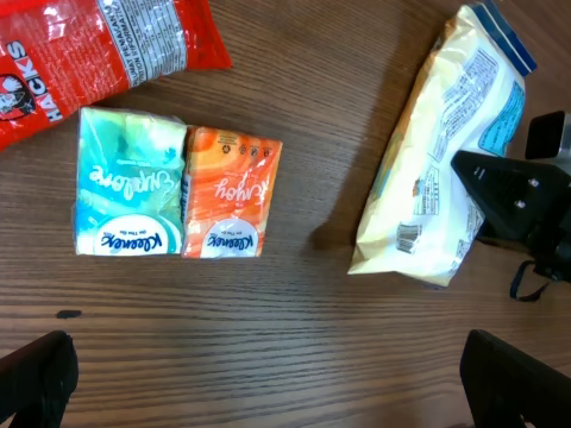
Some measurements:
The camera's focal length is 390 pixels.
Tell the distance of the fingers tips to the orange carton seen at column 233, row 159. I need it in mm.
The gap between the jaw tips and the orange carton is about 137mm.
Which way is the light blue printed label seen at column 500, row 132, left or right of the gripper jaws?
The side of the gripper that the light blue printed label seen at column 500, row 132 is on is the right.
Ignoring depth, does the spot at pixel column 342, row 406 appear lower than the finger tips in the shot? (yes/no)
Yes.
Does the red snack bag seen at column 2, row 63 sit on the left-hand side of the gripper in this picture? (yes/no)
Yes
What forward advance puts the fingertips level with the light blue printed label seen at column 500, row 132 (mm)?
Ignoring sideways offset, the light blue printed label seen at column 500, row 132 is ahead of the fingertips along the approach axis by 247mm.
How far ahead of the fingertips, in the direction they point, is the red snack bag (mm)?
Counting only the direction the gripper points, the red snack bag is ahead of the jaw tips by 87mm.
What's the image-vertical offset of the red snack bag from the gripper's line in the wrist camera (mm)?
Viewed through the wrist-mounted camera, the red snack bag is displaced vertically from the gripper's boresight by 60mm up.
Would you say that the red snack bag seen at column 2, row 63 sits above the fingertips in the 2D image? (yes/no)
Yes.
